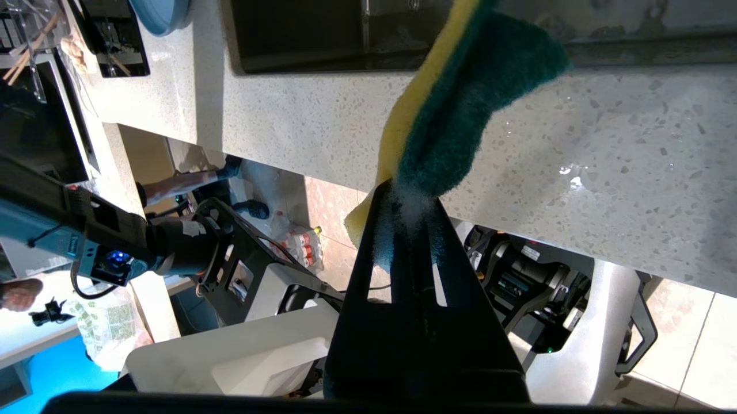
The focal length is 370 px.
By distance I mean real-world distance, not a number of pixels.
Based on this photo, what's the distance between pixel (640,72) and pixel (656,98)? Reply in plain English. Best guess: 0.6 inches.
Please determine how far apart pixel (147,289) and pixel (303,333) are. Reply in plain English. It comes to 46.5 inches.
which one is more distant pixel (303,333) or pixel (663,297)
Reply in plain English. Pixel (663,297) sits farther back.
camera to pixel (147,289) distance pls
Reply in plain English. Around 52.1 inches.
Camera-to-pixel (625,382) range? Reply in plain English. It's about 41.5 inches away.
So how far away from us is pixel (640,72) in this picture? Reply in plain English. Roughly 6.7 inches from the viewpoint.
